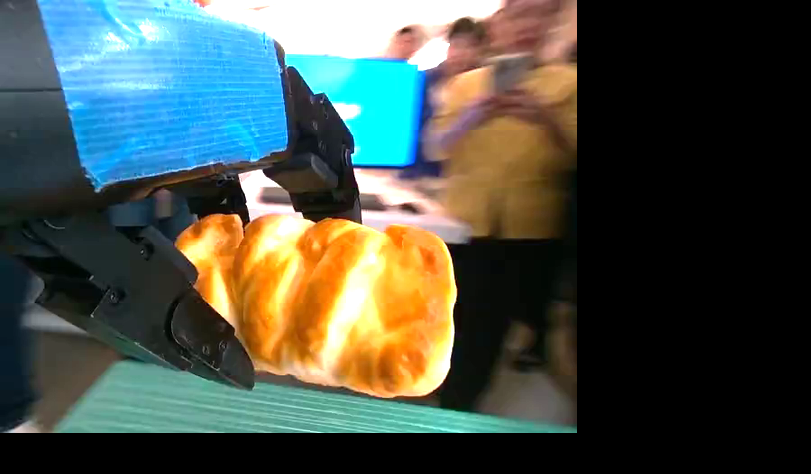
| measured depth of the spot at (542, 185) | 0.916 meters. |
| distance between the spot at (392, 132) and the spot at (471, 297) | 0.590 meters. |
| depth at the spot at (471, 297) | 1.126 meters. |
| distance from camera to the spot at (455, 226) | 1.017 meters. |
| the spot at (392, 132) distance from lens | 1.158 meters. |
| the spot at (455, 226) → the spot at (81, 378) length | 1.498 meters. |
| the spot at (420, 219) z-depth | 1.033 meters. |
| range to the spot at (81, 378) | 1.402 meters. |
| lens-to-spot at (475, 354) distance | 1.220 meters. |
